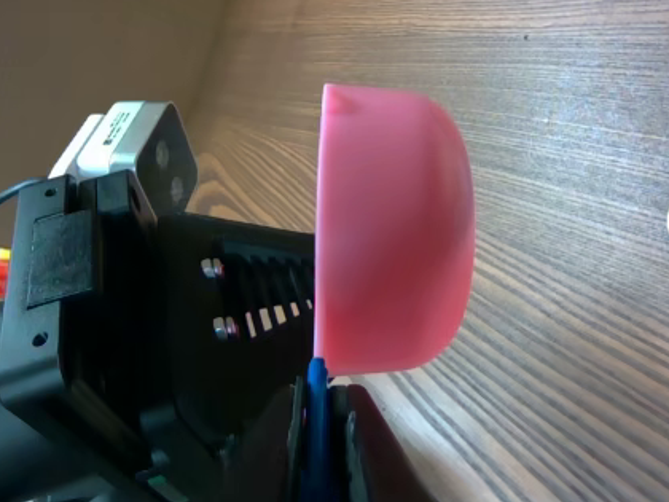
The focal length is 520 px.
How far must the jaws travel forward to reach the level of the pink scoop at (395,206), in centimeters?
2.9
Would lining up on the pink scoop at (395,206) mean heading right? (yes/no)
yes
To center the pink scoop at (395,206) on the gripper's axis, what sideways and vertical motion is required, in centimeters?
right by 1.6 and up by 2.8
